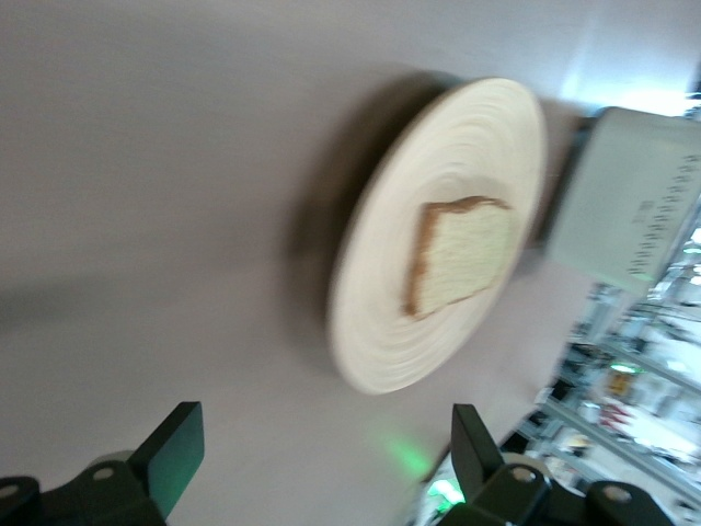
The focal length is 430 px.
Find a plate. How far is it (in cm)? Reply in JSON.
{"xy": [382, 329], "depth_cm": 39.2}
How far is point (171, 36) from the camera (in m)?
0.187
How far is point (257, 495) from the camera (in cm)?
39.4
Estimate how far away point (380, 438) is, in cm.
54.9
